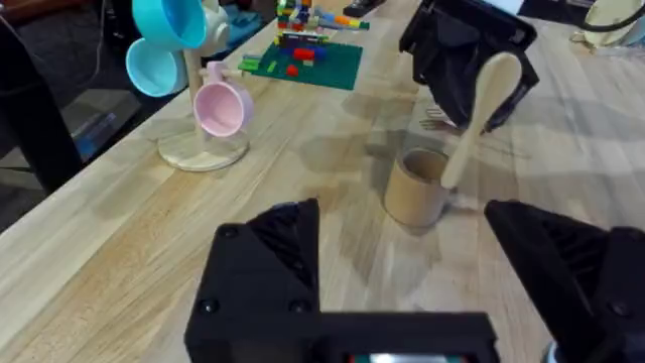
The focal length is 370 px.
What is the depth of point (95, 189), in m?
0.370
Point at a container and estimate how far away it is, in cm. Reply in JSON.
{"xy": [417, 189], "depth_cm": 33.5}
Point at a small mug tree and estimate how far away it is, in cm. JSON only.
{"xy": [196, 77], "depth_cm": 36.8}
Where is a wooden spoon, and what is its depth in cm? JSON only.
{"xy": [479, 111], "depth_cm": 26.3}
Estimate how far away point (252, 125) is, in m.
0.473
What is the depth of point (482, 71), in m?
0.256
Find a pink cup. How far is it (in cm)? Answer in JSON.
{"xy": [223, 107], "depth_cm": 37.9}
